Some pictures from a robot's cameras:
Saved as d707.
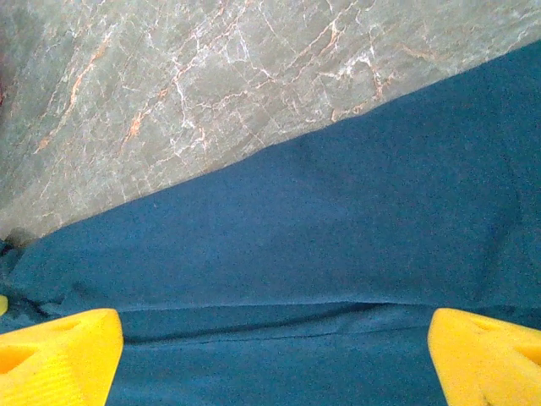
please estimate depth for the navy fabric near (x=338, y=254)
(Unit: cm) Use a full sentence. From where the picture was taken, the navy fabric near (x=338, y=254) is about 20.5 centimeters away.
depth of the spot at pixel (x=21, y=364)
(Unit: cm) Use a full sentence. The distance from the camera to the spot at pixel (x=21, y=364) is 6.3 centimeters.
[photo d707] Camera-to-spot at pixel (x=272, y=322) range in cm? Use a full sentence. Along the camera's viewing axis, the spot at pixel (x=272, y=322) is 22.7 centimeters out.
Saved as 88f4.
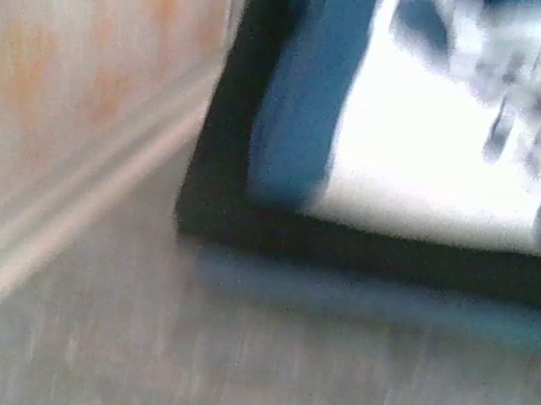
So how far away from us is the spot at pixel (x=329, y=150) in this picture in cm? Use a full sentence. Seen from the camera, the spot at pixel (x=329, y=150) lies at a depth of 20.8 centimeters.
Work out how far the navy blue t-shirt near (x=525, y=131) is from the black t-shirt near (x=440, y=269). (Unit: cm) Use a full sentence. Taking depth into account, the navy blue t-shirt near (x=525, y=131) and the black t-shirt near (x=440, y=269) are 6.7 centimeters apart.
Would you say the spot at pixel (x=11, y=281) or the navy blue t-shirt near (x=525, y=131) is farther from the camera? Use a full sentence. Of the spot at pixel (x=11, y=281) and the navy blue t-shirt near (x=525, y=131), the one with the larger depth is the spot at pixel (x=11, y=281).
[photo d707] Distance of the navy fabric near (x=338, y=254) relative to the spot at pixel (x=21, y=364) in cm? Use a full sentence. The spot at pixel (x=21, y=364) and the navy fabric near (x=338, y=254) sit about 16.7 centimeters from each other.
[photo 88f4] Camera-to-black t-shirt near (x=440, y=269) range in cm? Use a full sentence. The black t-shirt near (x=440, y=269) is at a depth of 22.4 centimeters.
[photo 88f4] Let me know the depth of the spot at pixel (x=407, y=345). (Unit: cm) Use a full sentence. The camera's distance to the spot at pixel (x=407, y=345) comes out to 28.1 centimeters.
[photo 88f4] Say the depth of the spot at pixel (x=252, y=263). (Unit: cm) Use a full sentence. From where the picture was taken, the spot at pixel (x=252, y=263) is about 24.0 centimeters away.
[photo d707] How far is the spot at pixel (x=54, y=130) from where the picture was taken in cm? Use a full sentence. The spot at pixel (x=54, y=130) lies at roughly 37.3 centimeters from the camera.
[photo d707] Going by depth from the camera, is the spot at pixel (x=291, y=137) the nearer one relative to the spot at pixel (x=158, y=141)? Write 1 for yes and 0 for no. 1
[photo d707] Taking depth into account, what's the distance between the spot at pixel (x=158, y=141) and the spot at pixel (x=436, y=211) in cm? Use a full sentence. The direct distance between the spot at pixel (x=158, y=141) and the spot at pixel (x=436, y=211) works out to 22.6 centimeters.
